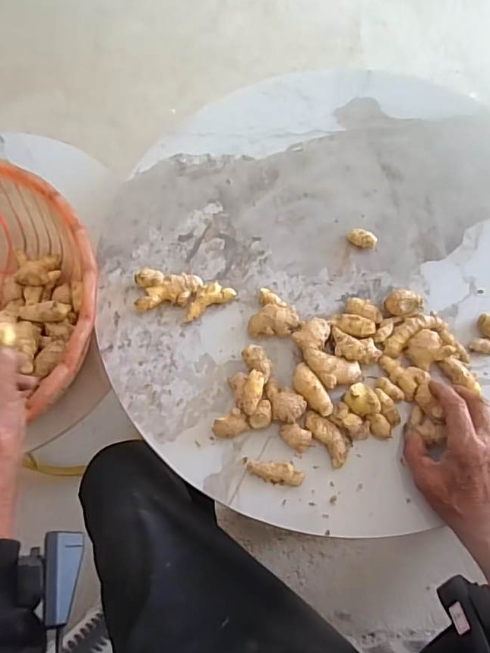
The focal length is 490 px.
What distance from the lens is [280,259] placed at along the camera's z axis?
1.927 ft

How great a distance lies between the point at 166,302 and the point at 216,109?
278mm

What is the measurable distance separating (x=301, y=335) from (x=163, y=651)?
0.338 meters

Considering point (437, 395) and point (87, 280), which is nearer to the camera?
point (437, 395)

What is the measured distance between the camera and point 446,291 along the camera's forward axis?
0.558 meters

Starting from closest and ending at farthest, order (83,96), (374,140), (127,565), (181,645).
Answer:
(181,645), (127,565), (374,140), (83,96)

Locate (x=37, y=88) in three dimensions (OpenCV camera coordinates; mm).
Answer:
(-504, -562, 1311)

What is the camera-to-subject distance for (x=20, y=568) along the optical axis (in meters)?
0.339

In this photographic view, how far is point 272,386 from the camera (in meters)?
0.513

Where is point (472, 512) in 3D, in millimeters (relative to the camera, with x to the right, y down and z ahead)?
(209, 173, 418)

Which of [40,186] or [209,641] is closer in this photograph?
[209,641]

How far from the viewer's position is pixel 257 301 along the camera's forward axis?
56.7cm

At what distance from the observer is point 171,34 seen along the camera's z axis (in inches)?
53.74

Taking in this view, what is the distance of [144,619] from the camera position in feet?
1.407

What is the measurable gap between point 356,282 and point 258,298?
0.114m

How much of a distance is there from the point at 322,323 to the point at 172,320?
17.0cm

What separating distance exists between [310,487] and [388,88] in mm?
525

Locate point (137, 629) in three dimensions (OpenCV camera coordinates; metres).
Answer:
(-0.102, 0.290, 0.427)

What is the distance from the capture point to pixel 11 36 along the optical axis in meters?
1.388

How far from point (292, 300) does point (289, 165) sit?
0.595ft

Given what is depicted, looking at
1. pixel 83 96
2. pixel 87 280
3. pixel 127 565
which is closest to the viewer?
pixel 127 565

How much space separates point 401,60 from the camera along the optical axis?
1.325 m
